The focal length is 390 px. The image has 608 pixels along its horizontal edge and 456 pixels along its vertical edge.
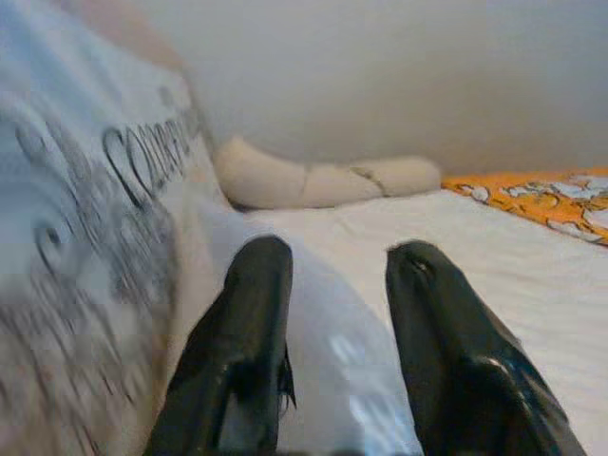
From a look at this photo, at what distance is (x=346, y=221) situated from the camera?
1.011 m

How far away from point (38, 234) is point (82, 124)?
9.7cm

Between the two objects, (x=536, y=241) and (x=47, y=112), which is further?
(x=536, y=241)

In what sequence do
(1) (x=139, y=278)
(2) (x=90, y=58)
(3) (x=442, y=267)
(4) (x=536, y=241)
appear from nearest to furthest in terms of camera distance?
(3) (x=442, y=267)
(1) (x=139, y=278)
(2) (x=90, y=58)
(4) (x=536, y=241)

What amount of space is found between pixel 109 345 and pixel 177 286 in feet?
0.436

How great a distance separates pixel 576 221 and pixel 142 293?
103.0cm

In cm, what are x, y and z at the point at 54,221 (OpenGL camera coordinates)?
(-10.1, 0.3, -15.5)

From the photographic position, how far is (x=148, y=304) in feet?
0.748

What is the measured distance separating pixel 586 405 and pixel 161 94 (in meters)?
0.601

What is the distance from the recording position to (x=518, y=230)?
0.920 m

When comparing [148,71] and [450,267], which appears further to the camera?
[148,71]

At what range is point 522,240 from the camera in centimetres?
86.6

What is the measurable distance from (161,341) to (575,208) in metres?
1.136

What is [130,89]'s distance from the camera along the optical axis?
1.132 feet

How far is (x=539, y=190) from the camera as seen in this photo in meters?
1.201

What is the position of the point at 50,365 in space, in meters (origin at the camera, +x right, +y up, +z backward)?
(-0.081, -0.043, -0.123)

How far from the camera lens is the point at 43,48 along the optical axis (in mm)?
198

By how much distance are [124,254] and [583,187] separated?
1396 mm

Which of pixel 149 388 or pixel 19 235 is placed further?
pixel 149 388

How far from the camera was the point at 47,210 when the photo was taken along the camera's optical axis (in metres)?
0.152

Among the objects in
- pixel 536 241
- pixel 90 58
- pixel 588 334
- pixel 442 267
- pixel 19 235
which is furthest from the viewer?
pixel 536 241

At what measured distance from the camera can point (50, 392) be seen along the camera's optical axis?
0.388 feet

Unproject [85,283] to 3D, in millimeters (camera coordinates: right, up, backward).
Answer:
(-93, -23, -164)
